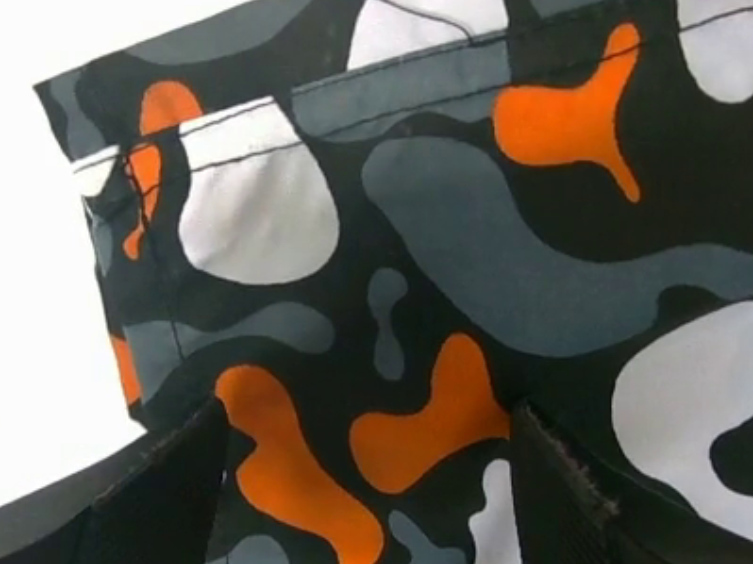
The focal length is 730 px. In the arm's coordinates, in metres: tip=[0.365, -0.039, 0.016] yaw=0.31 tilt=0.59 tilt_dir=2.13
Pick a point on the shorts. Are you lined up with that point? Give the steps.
Shorts: at (582, 191)
Where the gripper would land: (371, 412)
Error right in the image ≈ 0.039 m
Error up in the image ≈ 0.045 m
Image right, in the arm's axes = (cos(yaw), sin(yaw)) = (cos(0.31), sin(0.31)) = (0.952, 0.305)
Image up, in the arm's axes = (-sin(yaw), cos(yaw)) = (-0.305, 0.952)
Move = error right × image right + error up × image up = 0.039 × (0.952, 0.305) + 0.045 × (-0.305, 0.952) = (0.023, 0.055) m
New position = tip + move = (0.365, -0.039) + (0.023, 0.055) = (0.388, 0.016) m
Length of the move = √(0.023² + 0.055²) = 0.060 m
Lined up (within 0.02 m)? 0.060 ≥ 0.02, so no
